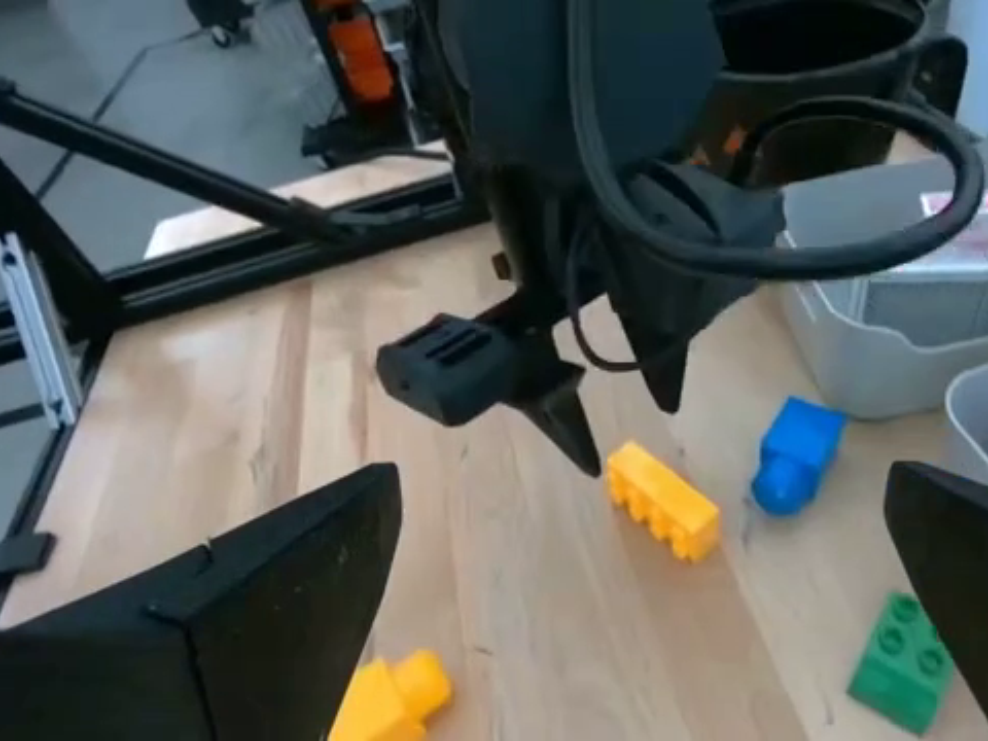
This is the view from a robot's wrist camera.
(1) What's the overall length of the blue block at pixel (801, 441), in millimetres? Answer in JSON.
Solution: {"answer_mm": 62}
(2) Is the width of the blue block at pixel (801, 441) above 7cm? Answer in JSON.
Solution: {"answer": false}
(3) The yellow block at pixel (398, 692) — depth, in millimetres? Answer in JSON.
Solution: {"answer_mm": 293}
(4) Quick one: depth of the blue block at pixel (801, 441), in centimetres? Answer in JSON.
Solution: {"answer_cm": 34.2}
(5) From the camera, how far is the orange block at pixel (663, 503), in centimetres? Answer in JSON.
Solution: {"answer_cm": 33.3}
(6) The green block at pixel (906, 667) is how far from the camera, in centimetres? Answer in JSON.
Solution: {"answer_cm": 27.2}
